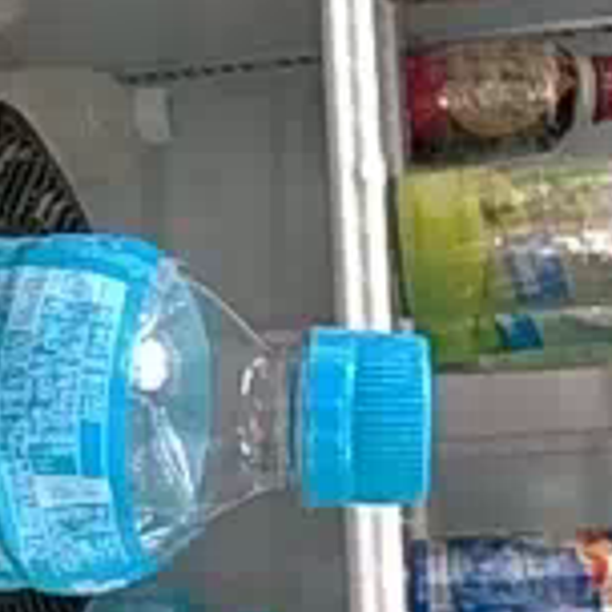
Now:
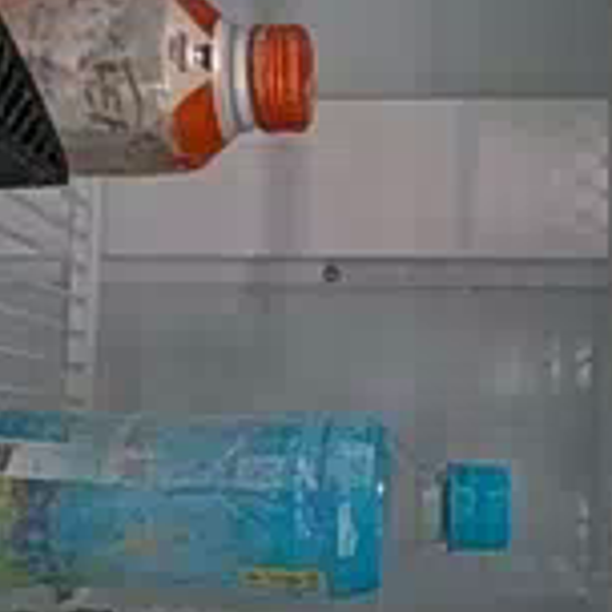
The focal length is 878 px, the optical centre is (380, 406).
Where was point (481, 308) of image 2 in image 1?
hidden
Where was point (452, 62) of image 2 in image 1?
[287, 301]
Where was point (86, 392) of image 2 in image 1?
hidden
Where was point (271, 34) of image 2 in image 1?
hidden
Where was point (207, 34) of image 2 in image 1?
hidden
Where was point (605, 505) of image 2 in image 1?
out of view
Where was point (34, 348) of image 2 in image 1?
out of view
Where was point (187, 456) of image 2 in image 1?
out of view
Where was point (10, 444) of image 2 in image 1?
out of view
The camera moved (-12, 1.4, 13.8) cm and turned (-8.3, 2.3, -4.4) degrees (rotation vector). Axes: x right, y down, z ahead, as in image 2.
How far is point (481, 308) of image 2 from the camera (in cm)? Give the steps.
Same point in image 1: hidden, so can't triangulate
Estimated depth ≈ 46.0 cm
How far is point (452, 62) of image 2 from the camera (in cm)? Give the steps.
Same point in image 1: (287, 301)
Lens distortion: small
Corrected for the turn = (287, 301) rotated by (8.3, -2.3, 4.4) degrees = (262, 159)
Shift in x = 262 - 452 = -190 px
Pixels from centre = 262 - 380 = -118 px
Depth = (focal length · move right - pixels from centre · move ahead) / shift = (878 · (-12) - (-118) · 13.8) / (-190) = (-10536 - (-1628.4)) / (-190) = -8907.6 / (-190) = 46.9 cm
